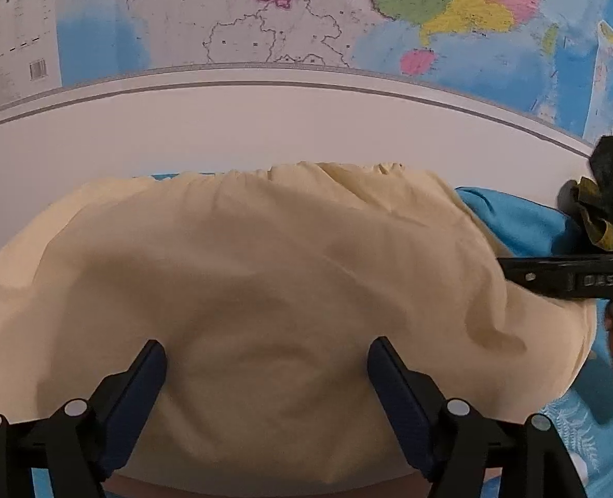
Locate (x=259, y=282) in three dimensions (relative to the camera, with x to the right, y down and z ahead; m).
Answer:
(-0.020, 0.014, 0.134)

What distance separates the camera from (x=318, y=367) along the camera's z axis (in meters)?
0.118

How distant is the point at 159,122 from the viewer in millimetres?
262

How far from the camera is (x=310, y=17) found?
8.60 inches

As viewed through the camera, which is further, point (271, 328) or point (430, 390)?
point (271, 328)

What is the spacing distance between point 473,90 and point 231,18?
236 millimetres

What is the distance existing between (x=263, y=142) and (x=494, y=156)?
255 mm

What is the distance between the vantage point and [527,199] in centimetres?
33.9

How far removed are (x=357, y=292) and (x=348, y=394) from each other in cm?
4.5

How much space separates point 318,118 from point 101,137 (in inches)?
8.60

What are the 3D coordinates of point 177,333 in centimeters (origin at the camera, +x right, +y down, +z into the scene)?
(-5.3, 3.5, 12.1)

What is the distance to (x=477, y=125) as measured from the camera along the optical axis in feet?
0.932

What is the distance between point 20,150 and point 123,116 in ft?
0.505

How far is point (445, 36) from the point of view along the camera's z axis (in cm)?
22.8

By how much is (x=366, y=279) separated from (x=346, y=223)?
3.4 cm

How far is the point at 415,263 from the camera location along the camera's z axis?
15.3 cm

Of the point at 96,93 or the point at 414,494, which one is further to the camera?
the point at 96,93

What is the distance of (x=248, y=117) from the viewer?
271 millimetres

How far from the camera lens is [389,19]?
221mm

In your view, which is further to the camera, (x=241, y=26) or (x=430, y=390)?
(x=241, y=26)

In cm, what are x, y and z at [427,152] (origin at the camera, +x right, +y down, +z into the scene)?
(12.7, -10.0, 30.2)

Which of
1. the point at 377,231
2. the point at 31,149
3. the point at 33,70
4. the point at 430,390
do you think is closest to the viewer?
the point at 430,390

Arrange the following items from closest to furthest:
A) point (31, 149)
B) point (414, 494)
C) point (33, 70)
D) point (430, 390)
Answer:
point (430, 390)
point (414, 494)
point (33, 70)
point (31, 149)
